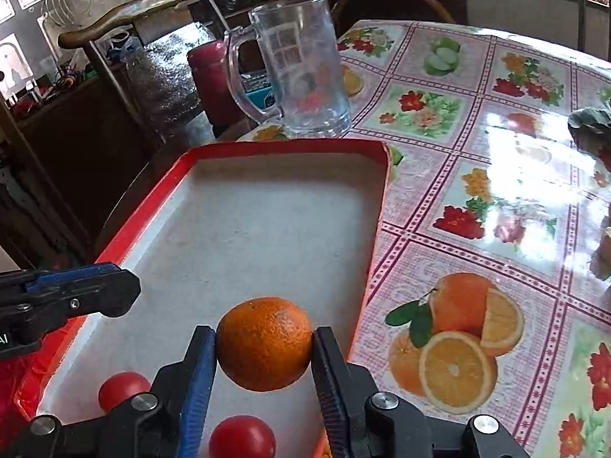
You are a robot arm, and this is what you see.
the large orange mandarin @ 263,348 grip opening: 3.2 cm
Distance (the large orange mandarin @ 263,348, the tomato @ 241,445): 6.6 cm
